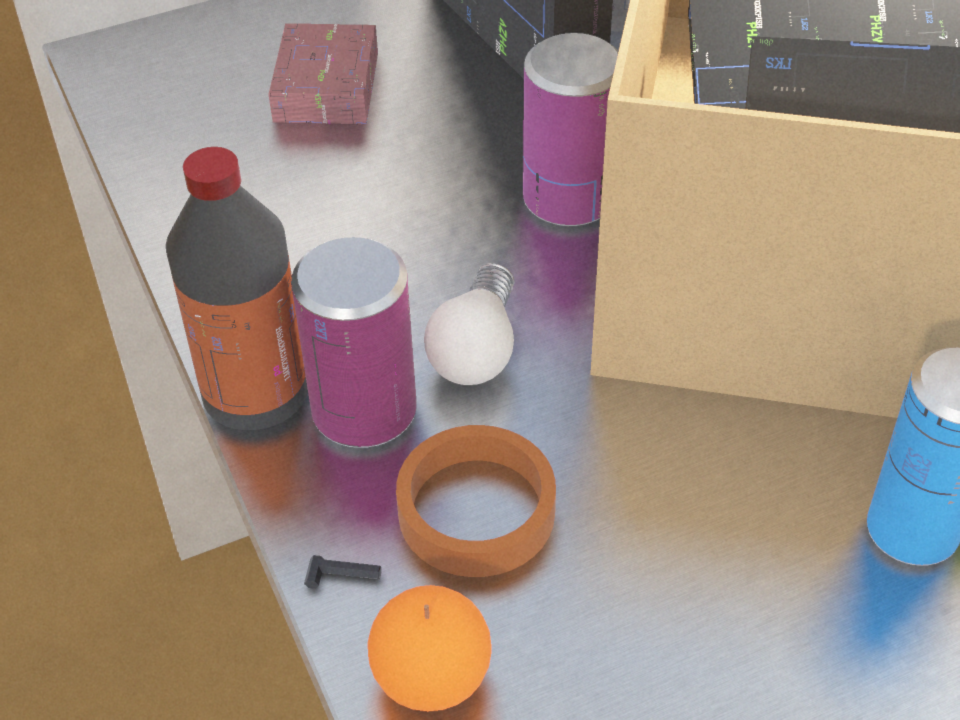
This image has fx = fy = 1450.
Prompt: depth of the hex key @ (338, 569)
Tell me briefly.
Response: It's 0.825 m away.

Prompt: At what distance from the camera does the box @ (324, 74) appear? Tell me briefly.
Response: 1.099 m from the camera.

Prompt: Which one is closer up, the can @ (356, 340) or pixel (142, 281)? Tell me briefly.
Response: The can @ (356, 340) is nearer the lens.

